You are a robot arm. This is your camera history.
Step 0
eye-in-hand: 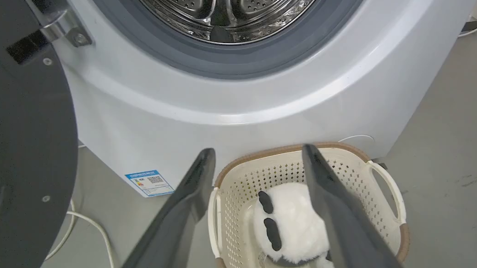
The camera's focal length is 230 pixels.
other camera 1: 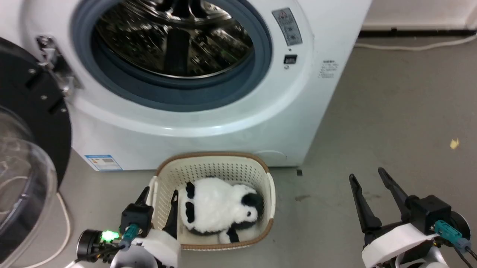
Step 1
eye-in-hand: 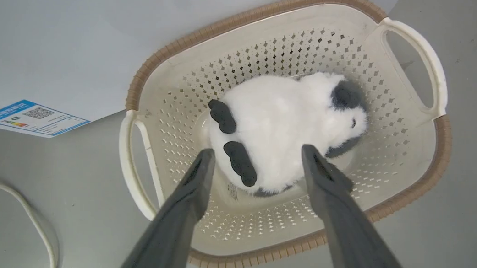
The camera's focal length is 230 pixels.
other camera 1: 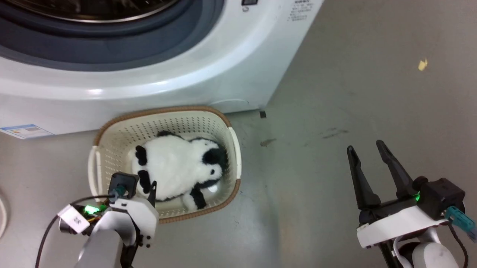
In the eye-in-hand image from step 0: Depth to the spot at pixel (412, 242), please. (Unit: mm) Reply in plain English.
422 millimetres or so.
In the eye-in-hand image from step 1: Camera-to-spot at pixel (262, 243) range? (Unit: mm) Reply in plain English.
I'd say 203 millimetres.
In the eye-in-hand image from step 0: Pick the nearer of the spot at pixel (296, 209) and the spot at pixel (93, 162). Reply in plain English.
That would be the spot at pixel (296, 209).
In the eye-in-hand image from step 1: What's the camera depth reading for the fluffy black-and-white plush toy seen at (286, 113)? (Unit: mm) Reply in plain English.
242 millimetres from the camera.
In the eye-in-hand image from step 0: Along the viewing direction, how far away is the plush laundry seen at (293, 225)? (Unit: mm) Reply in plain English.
Roughly 370 millimetres.
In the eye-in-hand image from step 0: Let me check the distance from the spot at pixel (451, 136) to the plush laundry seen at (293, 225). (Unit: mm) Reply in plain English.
It comes to 552 millimetres.
